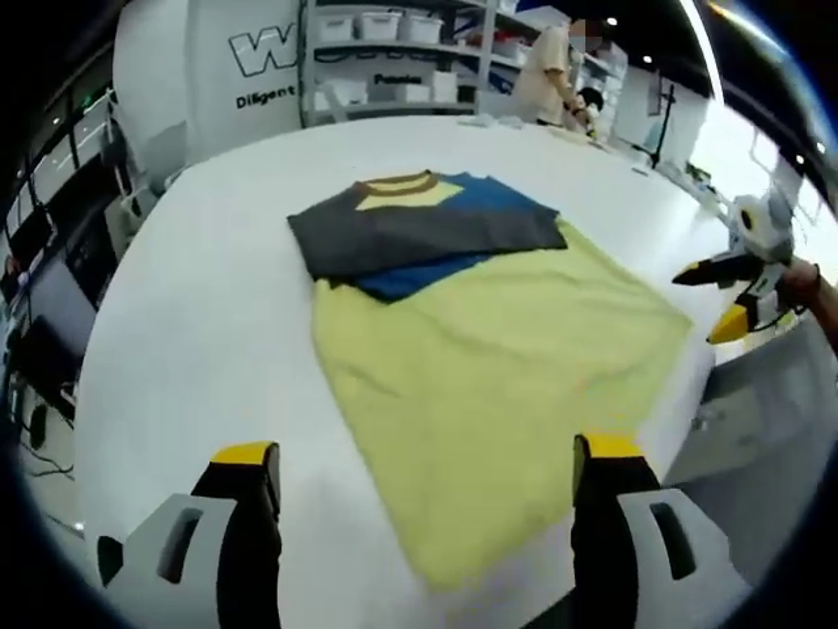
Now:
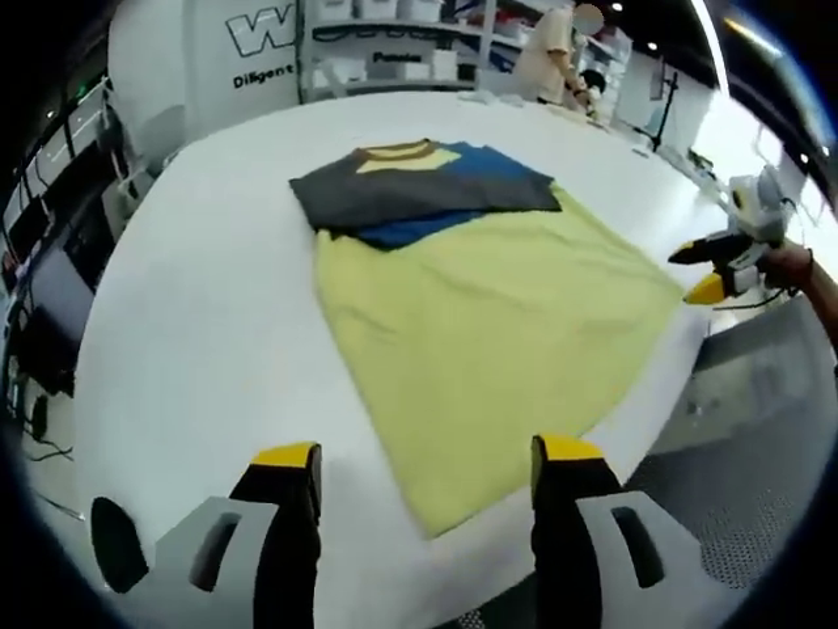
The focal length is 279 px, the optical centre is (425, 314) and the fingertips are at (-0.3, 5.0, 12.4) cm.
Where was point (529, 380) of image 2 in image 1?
[533, 437]
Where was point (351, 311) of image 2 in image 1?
[351, 369]
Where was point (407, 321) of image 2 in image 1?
[410, 382]
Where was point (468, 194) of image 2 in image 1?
[471, 234]
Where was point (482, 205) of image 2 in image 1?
[486, 246]
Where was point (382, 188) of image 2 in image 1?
[382, 229]
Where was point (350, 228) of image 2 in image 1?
[349, 276]
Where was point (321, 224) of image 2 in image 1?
[319, 272]
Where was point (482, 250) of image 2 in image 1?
[486, 298]
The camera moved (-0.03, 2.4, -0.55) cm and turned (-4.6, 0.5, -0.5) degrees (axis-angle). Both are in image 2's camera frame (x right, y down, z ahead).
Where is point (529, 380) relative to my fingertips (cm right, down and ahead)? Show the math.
Same point in image 1: (533, 437)
Lens distortion: too large to triangulate
Depth ≈ 16.4 cm
Right of the camera ≈ 6.6 cm
Down from the camera ≈ 4.2 cm
From the fingertips = (right, down, depth) − fingertips = (6.6, 4.2, 16.4) − (-0.3, 5.0, 12.4) = (6.9, -0.8, 4.0) cm
If I closed now, would that point be between the fingertips? no
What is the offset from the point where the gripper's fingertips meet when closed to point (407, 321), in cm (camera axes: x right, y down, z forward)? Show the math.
Same point in image 1: (410, 382)
Lens distortion: small
With the camera's turn undone = (410, 382) rotated by (4.6, -0.5, 0.5) degrees = (407, 359)
Shift in y = 359 − 321 = 38 px
Pixels from centre = 359 − 314 = 45 px
Depth = (focal length × move down − pixels from centre × move ahead) / shift = (279 × 2.4 − 45 × (-0.55)) / 38 = (669.6 − (-24.75)) / 38 = 694.35 / 38 = 18.3 cm
Right of the camera = (x − centre x) × depth / focal length = (407 − 425) × 18.3 / 279 = -1.2 cm
Down from the camera = (y − centre y) × depth / focal length = (321 − 314) × 18.3 / 279 = 0.5 cm
From the fingertips = (right, down, depth) − fingertips = (-1.2, 0.5, 18.3) − (-0.3, 5.0, 12.4) = (-0.9, -4.5, 5.9) cm
If I closed now, would that point be between the fingertips? no
